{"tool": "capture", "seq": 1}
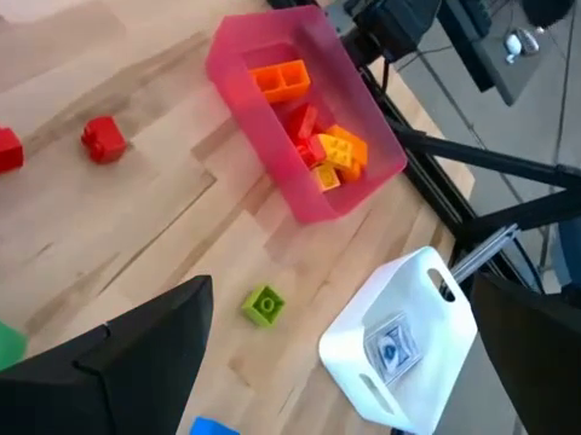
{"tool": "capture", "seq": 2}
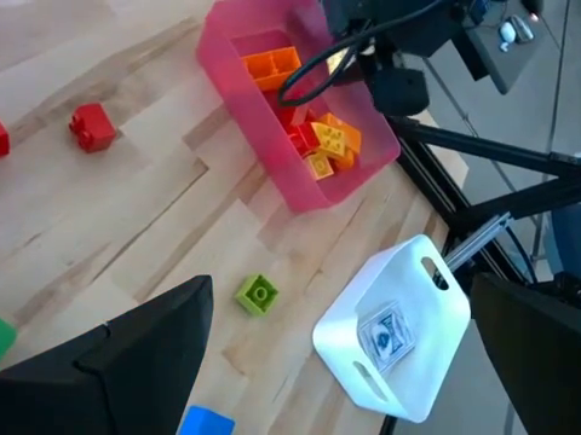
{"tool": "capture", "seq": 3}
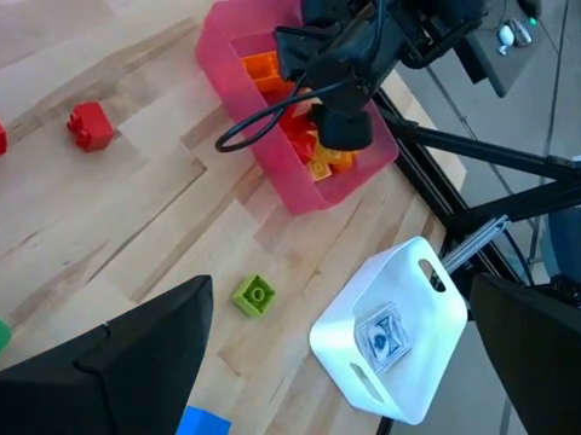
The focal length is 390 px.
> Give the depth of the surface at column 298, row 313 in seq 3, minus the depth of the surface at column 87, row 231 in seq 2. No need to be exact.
11 centimeters
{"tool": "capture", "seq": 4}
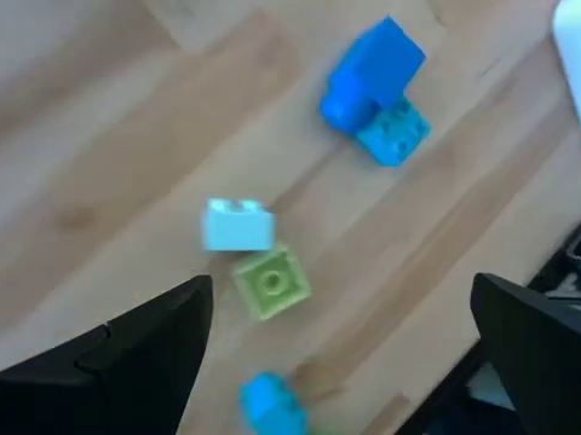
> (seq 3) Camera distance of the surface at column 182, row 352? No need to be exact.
9 centimeters
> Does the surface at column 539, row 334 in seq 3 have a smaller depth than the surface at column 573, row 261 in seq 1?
yes
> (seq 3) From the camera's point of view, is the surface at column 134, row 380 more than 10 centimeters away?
no
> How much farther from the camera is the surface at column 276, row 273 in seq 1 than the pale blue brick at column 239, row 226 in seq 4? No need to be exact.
25 centimeters
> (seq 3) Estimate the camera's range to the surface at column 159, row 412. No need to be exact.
8 centimeters
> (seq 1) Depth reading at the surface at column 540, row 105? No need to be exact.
369 centimeters
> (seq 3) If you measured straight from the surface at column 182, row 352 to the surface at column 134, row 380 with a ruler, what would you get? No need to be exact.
2 centimeters
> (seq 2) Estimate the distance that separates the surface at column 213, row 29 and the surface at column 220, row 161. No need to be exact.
14 centimeters
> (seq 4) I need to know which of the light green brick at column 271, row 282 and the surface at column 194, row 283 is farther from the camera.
the light green brick at column 271, row 282
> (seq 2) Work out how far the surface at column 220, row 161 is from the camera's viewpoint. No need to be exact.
44 centimeters
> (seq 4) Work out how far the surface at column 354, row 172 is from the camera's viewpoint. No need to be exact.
25 centimeters
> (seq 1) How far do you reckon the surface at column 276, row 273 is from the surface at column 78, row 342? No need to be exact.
38 centimeters
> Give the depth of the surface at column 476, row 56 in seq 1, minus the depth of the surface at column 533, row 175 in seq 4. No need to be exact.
59 centimeters
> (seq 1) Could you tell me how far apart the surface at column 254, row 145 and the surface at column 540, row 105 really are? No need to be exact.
419 centimeters
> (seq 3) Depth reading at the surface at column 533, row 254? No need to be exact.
262 centimeters
